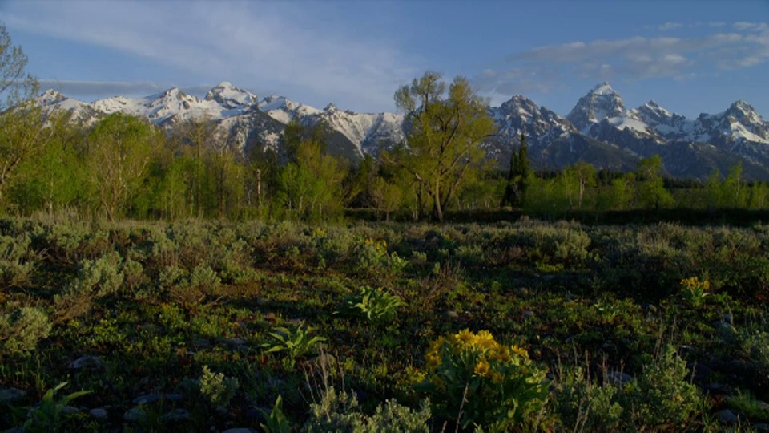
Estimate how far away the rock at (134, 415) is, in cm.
295.7
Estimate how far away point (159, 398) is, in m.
3.262
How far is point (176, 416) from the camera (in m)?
2.939
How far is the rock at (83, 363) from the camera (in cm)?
377.7
